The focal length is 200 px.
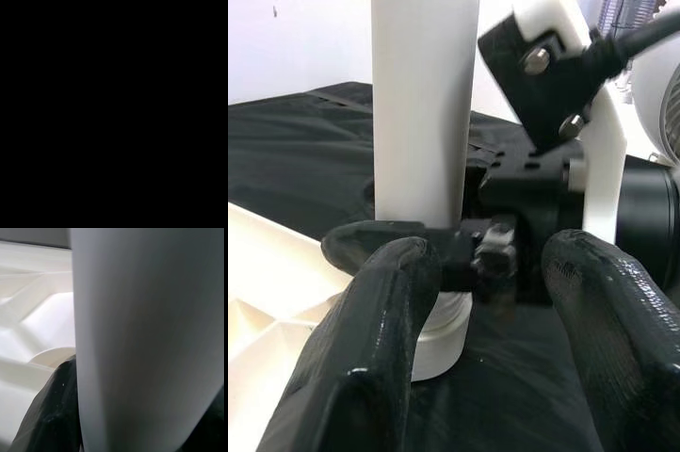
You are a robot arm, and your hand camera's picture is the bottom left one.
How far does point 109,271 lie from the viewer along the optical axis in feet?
0.169

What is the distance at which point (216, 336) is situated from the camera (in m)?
0.054

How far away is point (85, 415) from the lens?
6.1 cm

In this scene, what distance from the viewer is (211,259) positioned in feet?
0.145

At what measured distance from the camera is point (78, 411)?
0.061 metres

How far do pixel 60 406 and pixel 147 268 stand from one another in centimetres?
4.4

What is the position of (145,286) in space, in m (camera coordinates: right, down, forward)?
(0.008, -0.013, 0.048)

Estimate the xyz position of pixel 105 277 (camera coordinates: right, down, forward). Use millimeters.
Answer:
(-2, -17, 53)

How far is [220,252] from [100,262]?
2.8cm

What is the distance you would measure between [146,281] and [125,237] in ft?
0.037

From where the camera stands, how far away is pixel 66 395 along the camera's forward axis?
60 mm

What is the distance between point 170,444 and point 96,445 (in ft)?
0.073

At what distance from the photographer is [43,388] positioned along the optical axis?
6.6 cm

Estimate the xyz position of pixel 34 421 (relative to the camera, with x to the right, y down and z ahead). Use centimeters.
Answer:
(-2.2, 2.3, 5.5)

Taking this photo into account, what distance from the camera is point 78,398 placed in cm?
6.2

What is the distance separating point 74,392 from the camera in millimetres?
62

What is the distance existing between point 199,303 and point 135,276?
1.6 centimetres
